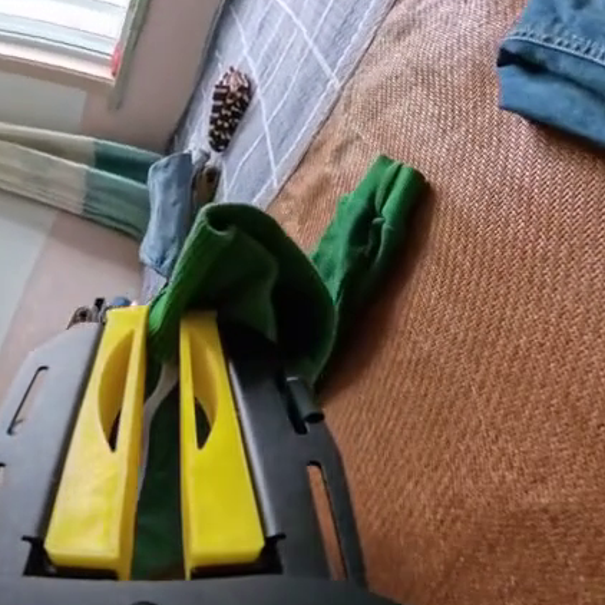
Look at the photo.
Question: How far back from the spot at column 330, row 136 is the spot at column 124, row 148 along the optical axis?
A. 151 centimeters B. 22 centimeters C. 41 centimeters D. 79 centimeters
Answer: A

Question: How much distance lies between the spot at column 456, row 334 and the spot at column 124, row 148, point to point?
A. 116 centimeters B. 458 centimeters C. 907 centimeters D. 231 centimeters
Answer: D

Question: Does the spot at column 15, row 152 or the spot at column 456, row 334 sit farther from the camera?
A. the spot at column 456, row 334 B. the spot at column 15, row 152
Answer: B

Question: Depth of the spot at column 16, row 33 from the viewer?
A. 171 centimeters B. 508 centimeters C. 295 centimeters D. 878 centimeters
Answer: A

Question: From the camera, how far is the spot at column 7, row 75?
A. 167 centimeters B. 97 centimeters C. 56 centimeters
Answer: A

